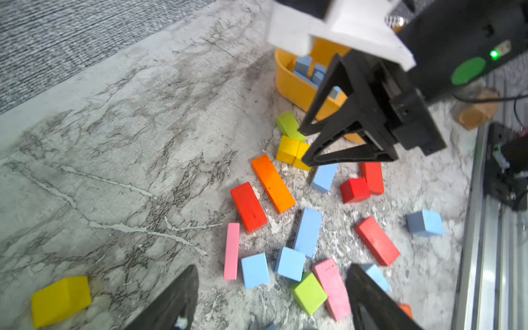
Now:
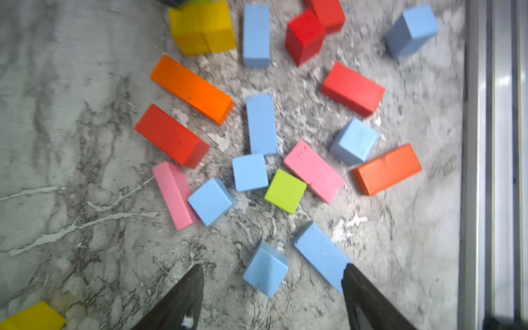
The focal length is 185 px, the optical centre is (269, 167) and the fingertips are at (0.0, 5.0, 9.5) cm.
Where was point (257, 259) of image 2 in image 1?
out of view
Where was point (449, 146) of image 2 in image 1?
[440, 325]
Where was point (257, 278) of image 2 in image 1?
out of view
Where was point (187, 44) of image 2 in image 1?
[281, 155]
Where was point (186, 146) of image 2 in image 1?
[257, 220]
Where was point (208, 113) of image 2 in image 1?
[276, 203]
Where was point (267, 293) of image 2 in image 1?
out of view
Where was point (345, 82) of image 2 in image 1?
[372, 232]
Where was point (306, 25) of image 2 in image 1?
[359, 184]
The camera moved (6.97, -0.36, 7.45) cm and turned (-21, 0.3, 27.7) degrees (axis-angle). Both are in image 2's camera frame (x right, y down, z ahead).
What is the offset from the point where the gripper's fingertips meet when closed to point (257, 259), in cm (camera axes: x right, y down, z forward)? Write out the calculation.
Match in image 1: out of view, so can't triangulate
Depth by eye ≈ 15.9 cm
Right of the camera ≈ -1.0 cm
Down from the camera ≈ 7.4 cm
From the fingertips = (right, down, depth) − fingertips = (-1.0, 7.4, 15.9) − (0.0, 5.0, 9.5) = (-1.0, 2.4, 6.4) cm
Between the fingers? no
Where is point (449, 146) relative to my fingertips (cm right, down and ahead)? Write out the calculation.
Match in image 1: (440, 325)
Lens distortion: small, but non-square pixels can throw off triangulation
Depth by eye ≈ 20.1 cm
Right of the camera = (x − centre x) × depth / focal length = (449 − 269) × 20.1 / 185 = 19.6 cm
Down from the camera = (y − centre y) × depth / focal length = (146 − 167) × 20.1 / 185 = -2.3 cm
From the fingertips = (right, down, depth) − fingertips = (19.6, -2.3, 20.1) − (0.0, 5.0, 9.5) = (19.6, -7.3, 10.6) cm
Between the fingers? no
